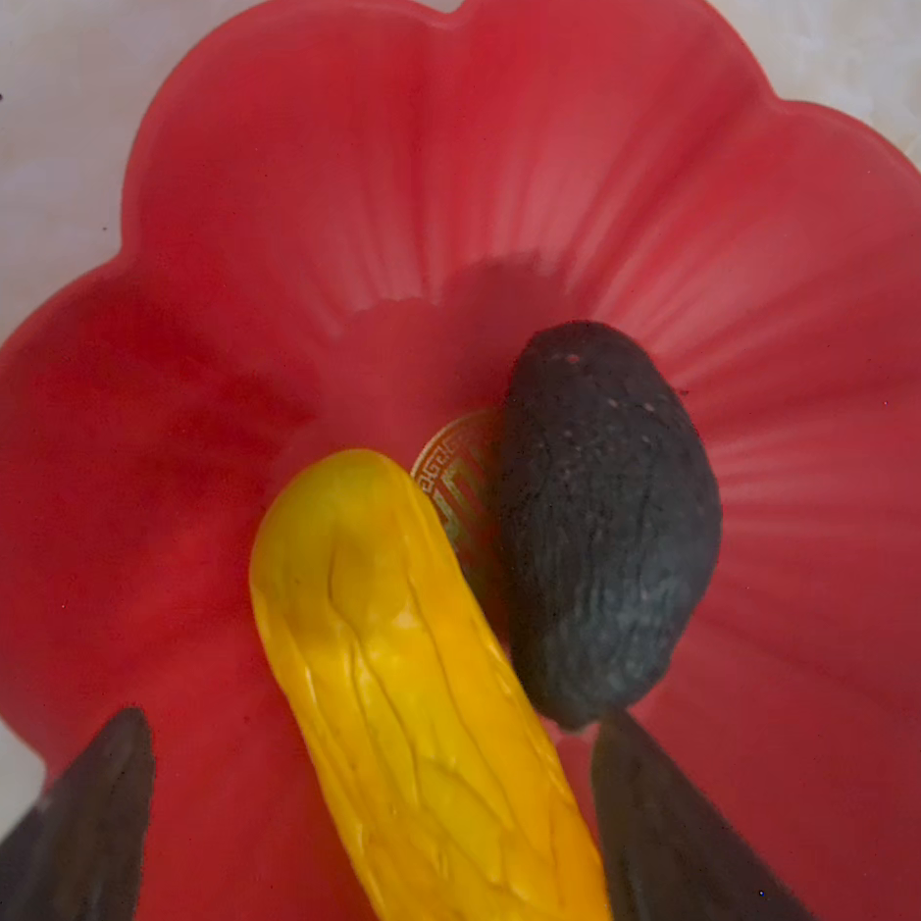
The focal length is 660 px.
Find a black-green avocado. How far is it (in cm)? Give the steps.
Position in the image: (610, 515)
Edges: (499, 532), (721, 511)
Span in the image = √((721 − 499)² + (532 − 511)²) = 223 px
Actual span ≈ 5.2 cm
Distance = focal length × actual span / span in the image = 660 × 5.2 / 223 = 15.4 cm
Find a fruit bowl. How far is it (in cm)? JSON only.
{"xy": [407, 184], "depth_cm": 17.0}
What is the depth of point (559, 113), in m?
0.17
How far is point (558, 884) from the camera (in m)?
0.14
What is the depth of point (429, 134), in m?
0.16
